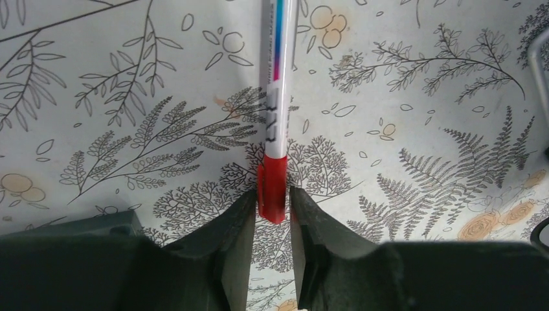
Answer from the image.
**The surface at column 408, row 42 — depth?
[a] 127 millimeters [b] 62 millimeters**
[a] 127 millimeters

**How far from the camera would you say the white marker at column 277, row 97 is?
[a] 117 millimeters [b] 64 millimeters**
[a] 117 millimeters

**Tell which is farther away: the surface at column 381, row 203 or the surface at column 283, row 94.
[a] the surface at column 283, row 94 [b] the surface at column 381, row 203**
[b] the surface at column 381, row 203

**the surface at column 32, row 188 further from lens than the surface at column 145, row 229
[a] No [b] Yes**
[a] No

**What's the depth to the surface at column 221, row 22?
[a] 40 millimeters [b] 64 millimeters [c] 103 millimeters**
[c] 103 millimeters

